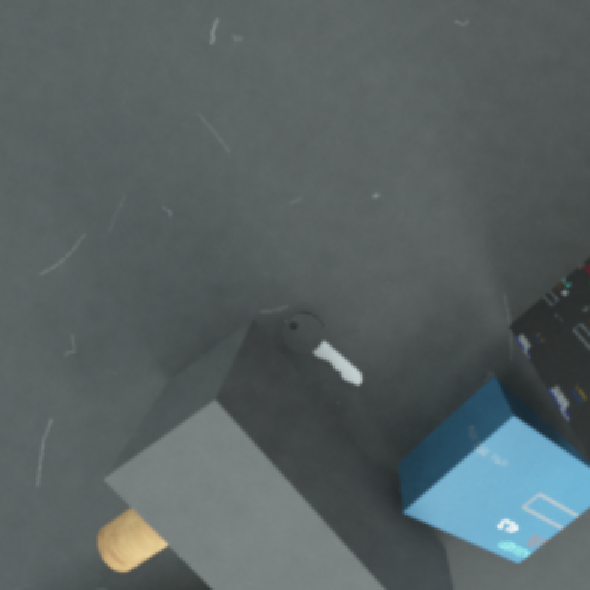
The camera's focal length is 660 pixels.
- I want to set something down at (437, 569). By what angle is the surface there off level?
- 90°
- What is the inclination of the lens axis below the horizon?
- 72°
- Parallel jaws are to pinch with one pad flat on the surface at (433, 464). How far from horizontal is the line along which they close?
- 0°
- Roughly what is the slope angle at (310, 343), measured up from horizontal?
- 1°
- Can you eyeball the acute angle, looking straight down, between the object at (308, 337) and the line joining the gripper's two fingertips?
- 33°
